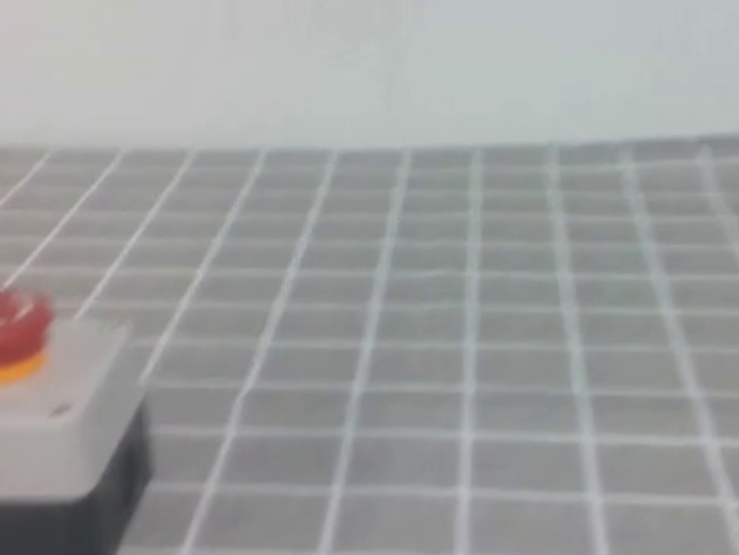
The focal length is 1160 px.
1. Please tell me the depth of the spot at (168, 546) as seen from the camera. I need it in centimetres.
40.9 cm.
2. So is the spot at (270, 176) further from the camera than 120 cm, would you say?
No.
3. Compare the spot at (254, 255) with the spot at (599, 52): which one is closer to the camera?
The spot at (254, 255).
